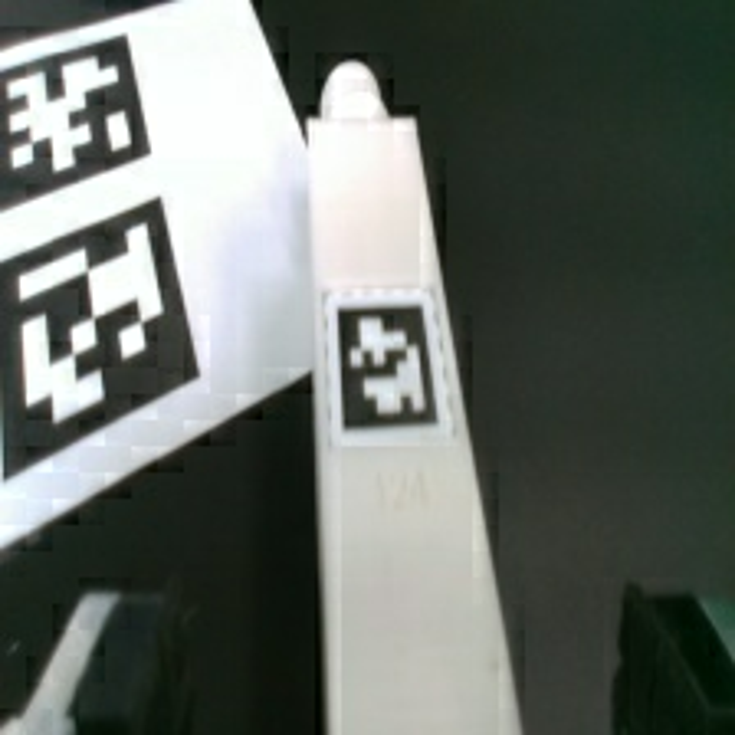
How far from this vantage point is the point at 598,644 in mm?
121

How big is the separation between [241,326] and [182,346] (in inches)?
0.65

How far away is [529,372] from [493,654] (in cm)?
7.5

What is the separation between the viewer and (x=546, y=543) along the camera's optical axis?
5.14 inches

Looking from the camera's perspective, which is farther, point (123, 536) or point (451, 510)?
point (123, 536)

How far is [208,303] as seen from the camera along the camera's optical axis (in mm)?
155

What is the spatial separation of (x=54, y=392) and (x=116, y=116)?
0.073 m

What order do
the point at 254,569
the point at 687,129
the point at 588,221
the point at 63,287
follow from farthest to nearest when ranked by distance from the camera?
the point at 687,129
the point at 588,221
the point at 63,287
the point at 254,569

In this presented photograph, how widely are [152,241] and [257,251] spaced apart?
32 mm

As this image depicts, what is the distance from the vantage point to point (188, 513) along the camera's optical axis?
12.7 centimetres

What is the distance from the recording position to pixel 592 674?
0.118m

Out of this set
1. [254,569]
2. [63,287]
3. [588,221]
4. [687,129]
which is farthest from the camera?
[687,129]

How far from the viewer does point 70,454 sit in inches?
5.18

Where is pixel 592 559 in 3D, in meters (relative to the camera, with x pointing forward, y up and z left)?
(0.130, -0.028, -0.055)

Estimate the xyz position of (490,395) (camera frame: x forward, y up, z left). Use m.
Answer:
(0.148, -0.005, -0.034)

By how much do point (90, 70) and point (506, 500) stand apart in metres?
0.175

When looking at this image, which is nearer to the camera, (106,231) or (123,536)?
(123,536)

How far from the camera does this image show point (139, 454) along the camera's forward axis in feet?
0.436

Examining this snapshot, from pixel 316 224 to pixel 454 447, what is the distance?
0.048 metres

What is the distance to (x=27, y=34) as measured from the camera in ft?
0.667

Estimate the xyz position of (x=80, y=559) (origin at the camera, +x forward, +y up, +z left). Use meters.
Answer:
(0.121, -0.026, 0.068)

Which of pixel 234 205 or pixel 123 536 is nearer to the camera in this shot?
pixel 123 536

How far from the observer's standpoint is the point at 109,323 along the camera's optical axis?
0.490ft
